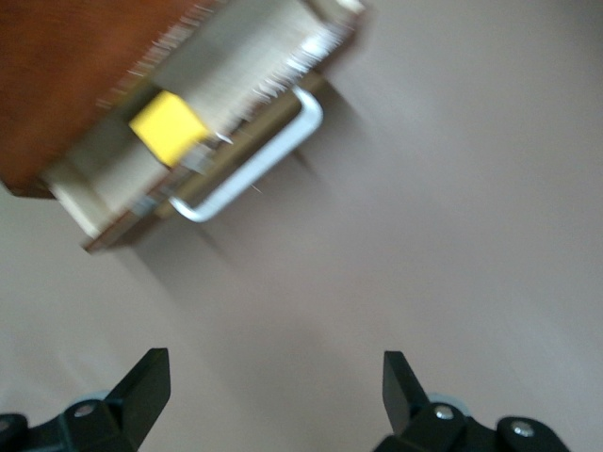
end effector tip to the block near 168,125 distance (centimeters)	25.6
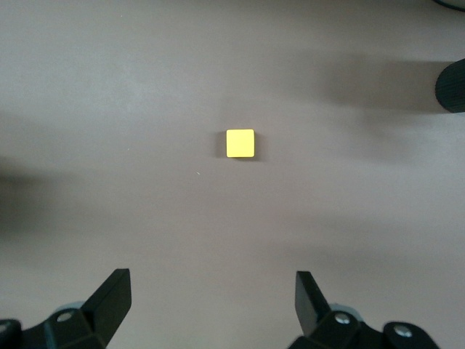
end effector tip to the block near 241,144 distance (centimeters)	36.6
